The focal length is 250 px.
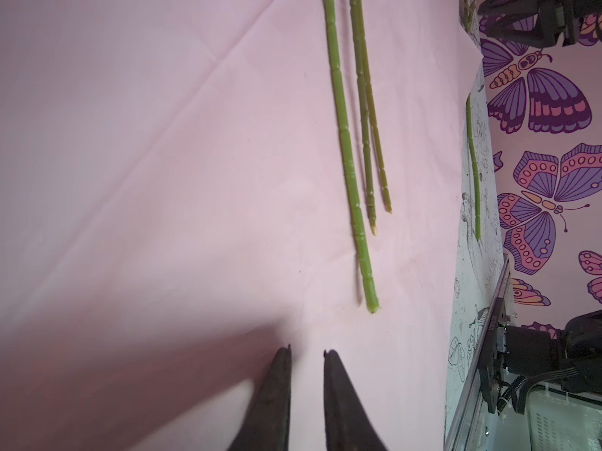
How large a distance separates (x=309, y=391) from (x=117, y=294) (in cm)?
8.1

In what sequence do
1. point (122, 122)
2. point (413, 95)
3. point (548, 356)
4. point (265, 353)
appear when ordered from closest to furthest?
point (122, 122), point (265, 353), point (413, 95), point (548, 356)

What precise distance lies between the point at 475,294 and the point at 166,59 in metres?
0.41

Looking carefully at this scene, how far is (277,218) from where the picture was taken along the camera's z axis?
0.10 metres

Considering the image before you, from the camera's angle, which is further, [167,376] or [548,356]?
[548,356]

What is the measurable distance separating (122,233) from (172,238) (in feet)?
0.04

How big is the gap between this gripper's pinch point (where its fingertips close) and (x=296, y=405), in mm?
19

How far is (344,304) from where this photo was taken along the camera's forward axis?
12.3 centimetres

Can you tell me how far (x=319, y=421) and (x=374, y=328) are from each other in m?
0.05

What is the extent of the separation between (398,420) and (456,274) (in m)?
0.18

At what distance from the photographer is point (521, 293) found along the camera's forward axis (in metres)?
0.61

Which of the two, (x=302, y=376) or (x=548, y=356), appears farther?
(x=548, y=356)

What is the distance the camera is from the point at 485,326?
0.38 metres

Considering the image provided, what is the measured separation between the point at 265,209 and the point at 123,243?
0.04m

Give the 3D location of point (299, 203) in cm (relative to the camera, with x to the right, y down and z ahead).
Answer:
(-0.1, -0.8, 10.4)

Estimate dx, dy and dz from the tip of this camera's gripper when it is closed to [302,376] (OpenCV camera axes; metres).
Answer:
(0.000, 0.008, 0.009)

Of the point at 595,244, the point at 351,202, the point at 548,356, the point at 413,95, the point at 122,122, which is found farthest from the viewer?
the point at 595,244

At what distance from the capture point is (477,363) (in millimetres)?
324

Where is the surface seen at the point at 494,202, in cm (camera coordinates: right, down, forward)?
(41.7, -4.6, 53.5)

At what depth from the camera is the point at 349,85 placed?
5.28 inches

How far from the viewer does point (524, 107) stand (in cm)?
53.8

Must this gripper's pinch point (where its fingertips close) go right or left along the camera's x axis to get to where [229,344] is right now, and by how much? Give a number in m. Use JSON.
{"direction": "left", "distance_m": 0.024}

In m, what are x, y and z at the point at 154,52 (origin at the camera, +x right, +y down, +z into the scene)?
(-0.039, -0.044, 0.068)

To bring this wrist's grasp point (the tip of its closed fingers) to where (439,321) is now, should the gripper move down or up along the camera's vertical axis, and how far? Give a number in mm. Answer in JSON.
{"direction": "down", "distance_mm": 29}

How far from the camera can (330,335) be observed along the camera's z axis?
116 mm

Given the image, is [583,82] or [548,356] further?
[583,82]

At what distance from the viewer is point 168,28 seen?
0.234 feet
